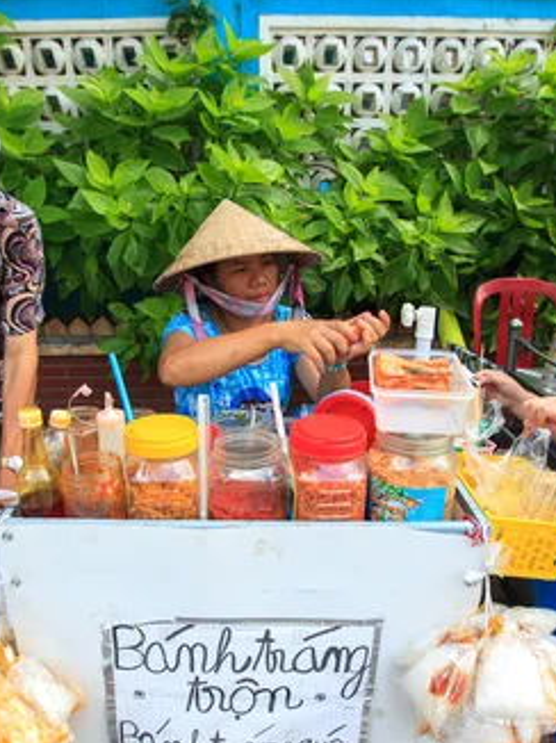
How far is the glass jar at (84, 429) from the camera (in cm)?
133.5
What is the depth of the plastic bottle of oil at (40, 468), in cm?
130.1
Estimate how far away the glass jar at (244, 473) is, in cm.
126.1
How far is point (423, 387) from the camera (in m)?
1.205
